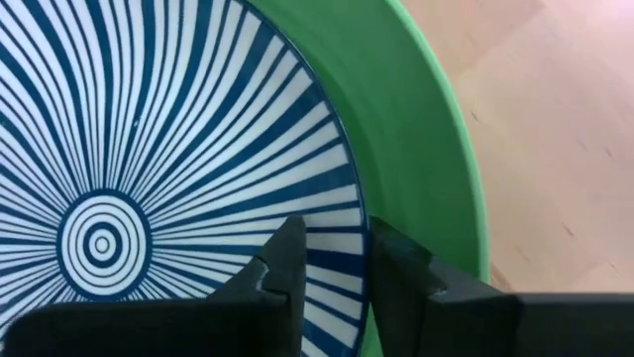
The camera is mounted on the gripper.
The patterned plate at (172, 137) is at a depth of 0.12 m.
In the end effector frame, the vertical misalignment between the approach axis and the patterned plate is 0.03 m up.
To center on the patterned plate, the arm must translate left.
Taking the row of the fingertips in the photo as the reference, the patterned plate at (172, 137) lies above it.
